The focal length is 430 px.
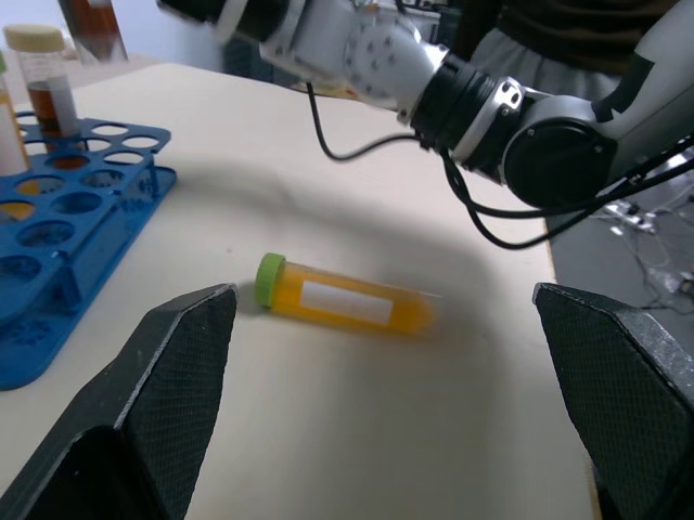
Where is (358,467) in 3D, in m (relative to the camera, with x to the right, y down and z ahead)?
(0.005, 0.095, 0.196)

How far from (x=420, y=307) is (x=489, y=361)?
0.054m

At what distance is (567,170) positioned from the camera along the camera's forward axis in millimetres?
258

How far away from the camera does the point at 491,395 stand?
0.788 ft

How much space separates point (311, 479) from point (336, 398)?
45 mm

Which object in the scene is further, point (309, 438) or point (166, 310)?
point (309, 438)

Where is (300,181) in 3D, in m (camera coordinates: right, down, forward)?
(-0.045, -0.078, 0.419)

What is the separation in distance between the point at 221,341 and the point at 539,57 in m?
1.022

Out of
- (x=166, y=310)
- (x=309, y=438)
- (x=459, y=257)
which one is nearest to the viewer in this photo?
(x=166, y=310)

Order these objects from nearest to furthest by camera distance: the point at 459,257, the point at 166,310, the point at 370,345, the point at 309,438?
the point at 166,310 < the point at 309,438 < the point at 370,345 < the point at 459,257

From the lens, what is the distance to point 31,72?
302mm

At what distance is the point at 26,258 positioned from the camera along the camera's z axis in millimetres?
219

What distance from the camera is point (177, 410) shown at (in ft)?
0.228

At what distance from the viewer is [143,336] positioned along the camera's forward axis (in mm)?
71

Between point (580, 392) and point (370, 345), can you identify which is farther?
point (370, 345)

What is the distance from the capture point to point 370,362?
0.248m

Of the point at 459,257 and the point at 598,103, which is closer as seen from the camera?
the point at 598,103

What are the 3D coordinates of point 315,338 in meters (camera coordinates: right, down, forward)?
(-0.019, 0.046, 0.257)

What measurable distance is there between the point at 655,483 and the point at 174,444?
0.238 ft

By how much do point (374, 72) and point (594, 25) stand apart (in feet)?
2.747

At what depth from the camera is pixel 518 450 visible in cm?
21.4

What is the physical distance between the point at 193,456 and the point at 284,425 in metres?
0.140

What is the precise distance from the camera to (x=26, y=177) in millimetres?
279
